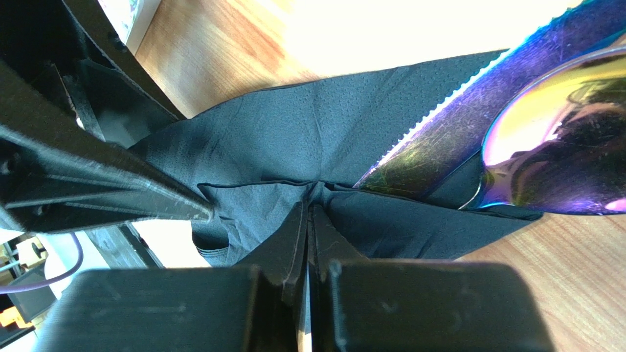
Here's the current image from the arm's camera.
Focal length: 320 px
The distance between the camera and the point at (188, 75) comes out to 178 mm.
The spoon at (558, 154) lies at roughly 78 mm from the camera.
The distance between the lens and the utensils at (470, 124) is 92 mm.
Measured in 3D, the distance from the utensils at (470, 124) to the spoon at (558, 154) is 23 mm.
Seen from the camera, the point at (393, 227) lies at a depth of 118 mm.
